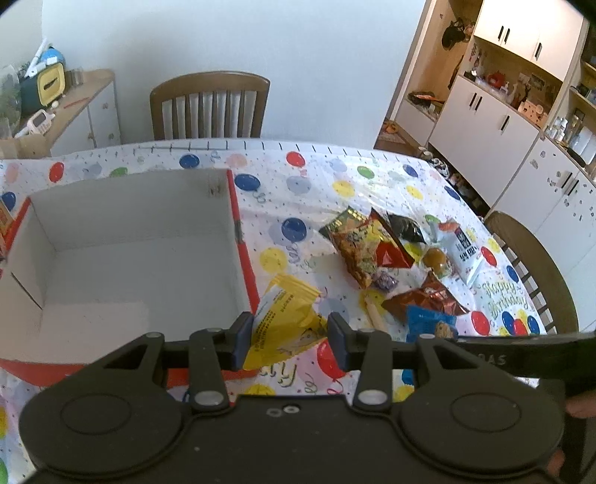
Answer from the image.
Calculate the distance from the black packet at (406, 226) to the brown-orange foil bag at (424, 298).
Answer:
~152 mm
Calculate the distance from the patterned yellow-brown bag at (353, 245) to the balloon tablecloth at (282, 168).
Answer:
~245 mm
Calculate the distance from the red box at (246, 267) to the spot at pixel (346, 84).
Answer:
~1192 mm
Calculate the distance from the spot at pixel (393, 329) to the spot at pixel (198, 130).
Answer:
~987 mm
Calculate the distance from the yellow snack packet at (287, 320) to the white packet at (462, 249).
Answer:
~412 mm
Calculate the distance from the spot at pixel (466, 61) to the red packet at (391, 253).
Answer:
~2620 mm
